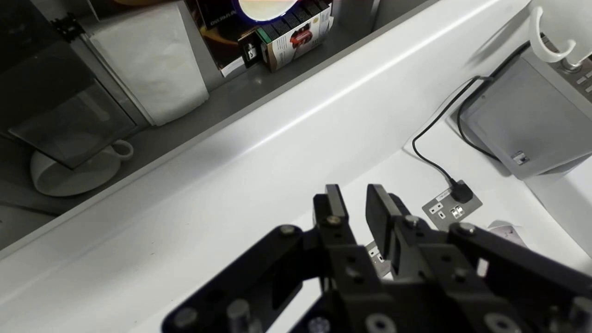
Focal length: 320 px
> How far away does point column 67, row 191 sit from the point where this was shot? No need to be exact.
17 inches.
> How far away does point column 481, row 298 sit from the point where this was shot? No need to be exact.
3 inches.
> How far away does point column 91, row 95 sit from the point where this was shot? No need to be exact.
12 inches.
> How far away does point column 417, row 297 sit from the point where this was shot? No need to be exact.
3 inches.
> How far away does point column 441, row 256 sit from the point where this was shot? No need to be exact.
4 inches.
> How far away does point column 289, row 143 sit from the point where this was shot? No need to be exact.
14 inches.
